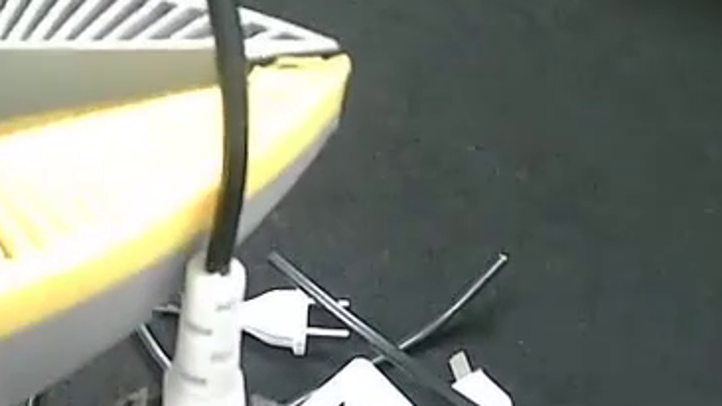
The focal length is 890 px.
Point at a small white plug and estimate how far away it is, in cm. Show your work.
Position in the image: (277, 316)
Opposite edges: (273, 345), (311, 302)
Size in pixels = sqrt((311 - 273)^2 + (345 - 302)^2) = 57 px
Physical size: about 2.1 cm
Distance = focal length * physical size / size in pixels = 890 * 2.1 / 57 = 32.8 cm
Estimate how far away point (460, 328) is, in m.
0.321
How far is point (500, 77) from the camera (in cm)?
38.2
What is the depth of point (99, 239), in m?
0.095
